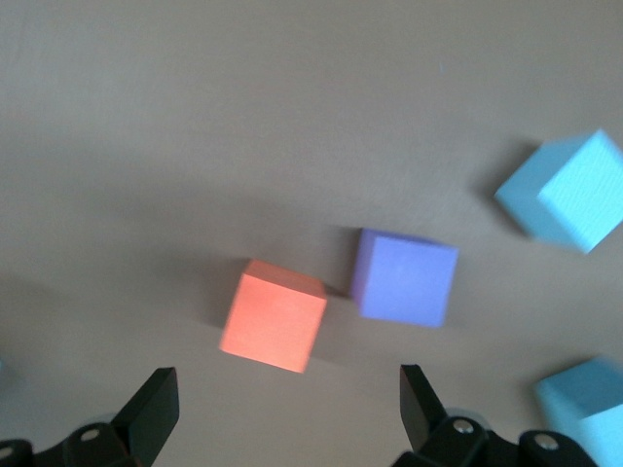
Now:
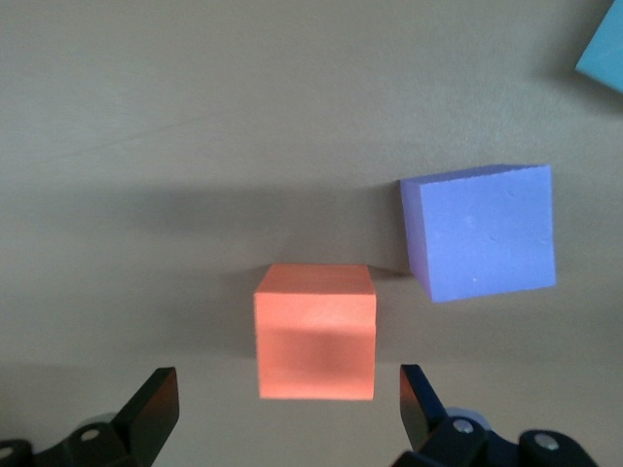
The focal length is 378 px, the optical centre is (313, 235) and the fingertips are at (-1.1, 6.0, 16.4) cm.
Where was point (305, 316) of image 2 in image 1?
[273, 300]
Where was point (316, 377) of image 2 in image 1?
[266, 346]
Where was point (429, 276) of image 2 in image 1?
[363, 298]
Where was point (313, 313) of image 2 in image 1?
[279, 300]
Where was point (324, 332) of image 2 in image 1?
[283, 315]
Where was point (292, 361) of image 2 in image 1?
[252, 330]
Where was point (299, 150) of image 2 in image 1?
[300, 183]
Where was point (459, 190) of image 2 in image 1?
[399, 248]
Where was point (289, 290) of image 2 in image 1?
[266, 279]
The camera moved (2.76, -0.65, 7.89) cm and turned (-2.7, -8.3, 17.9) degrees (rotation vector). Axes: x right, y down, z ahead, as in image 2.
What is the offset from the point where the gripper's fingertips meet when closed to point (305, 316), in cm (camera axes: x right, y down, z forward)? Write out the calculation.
Match in image 1: (273, 300)
Lens distortion: small
Without the rotation = (273, 300) rotated by (2.7, 8.3, -17.9) degrees = (346, 283)
Parallax in x = 346 − 305 = 41 px
Pixels from centre = 346 − 313 = 33 px
Depth = (focal length × move right − pixels from centre × move ahead) ÷ parallax = (378 × 2.76 − 33 × 7.89) ÷ 41 = (1043.28 − 260.37) ÷ 41 = 782.91 ÷ 41 = 19.1 cm
Right of the camera = (x − centre x) × depth ÷ focal length = (305 − 313) × 19.1 ÷ 378 = -0.4 cm
Down from the camera = (y − centre y) × depth ÷ focal length = (316 − 235) × 19.1 ÷ 378 = 4.1 cm
From the fingertips = (right, down, depth) − fingertips = (-0.4, 4.1, 19.1) − (-1.1, 6.0, 16.4) = (0.7, -1.9, 2.7) cm
Between the fingers? no
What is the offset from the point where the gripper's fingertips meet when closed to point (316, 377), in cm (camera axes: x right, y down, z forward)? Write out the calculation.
Match in image 1: (266, 346)
Lens distortion: small
Without the rotation = (266, 346) rotated by (2.7, 8.3, -17.9) degrees = (353, 328)
Parallax in y = 328 − 377 = -49 px
Pixels from centre = 328 − 235 = 93 px
Depth = (focal length × move down − pixels from centre × move ahead) ÷ parallax = (378 × (-0.65) − 93 × 7.89) ÷ (-49) = (-245.7 − 733.77) ÷ (-49) = -979.47 ÷ (-49) = 20.0 cm
Right of the camera = (x − centre x) × depth ÷ focal length = (316 − 313) × 20.0 ÷ 378 = 0.2 cm
Down from the camera = (y − centre y) × depth ÷ focal length = (377 − 235) × 20.0 ÷ 378 = 7.5 cm
From the fingertips = (right, down, depth) − fingertips = (0.2, 7.5, 20.0) − (-1.1, 6.0, 16.4) = (1.3, 1.5, 3.6) cm
Between the fingers? no
